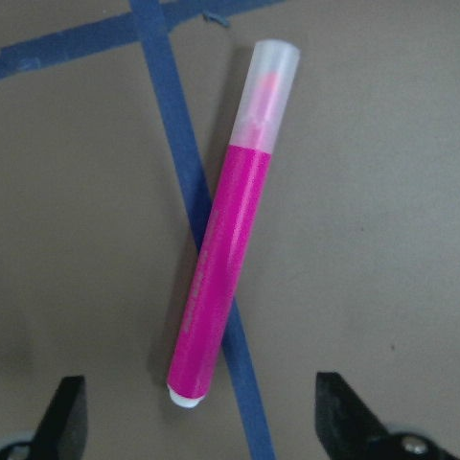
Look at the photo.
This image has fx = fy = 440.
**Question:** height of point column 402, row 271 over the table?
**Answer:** 0.000 m.

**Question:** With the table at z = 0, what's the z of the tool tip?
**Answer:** 0.018 m.

